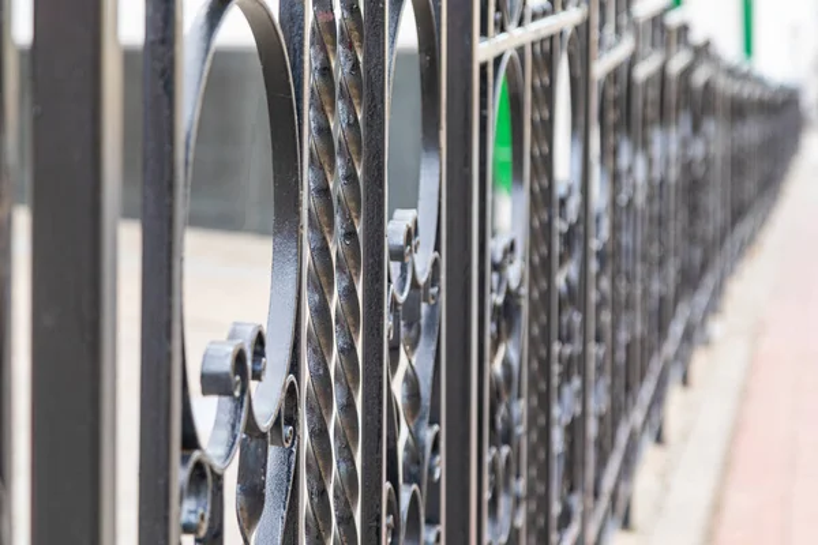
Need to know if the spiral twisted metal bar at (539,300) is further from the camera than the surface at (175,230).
Yes.
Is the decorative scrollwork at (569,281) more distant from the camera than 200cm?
Yes.
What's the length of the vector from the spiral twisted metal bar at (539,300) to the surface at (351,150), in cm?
77.5
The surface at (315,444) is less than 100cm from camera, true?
No.
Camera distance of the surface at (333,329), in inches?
86.0
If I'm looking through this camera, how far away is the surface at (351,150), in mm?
2206
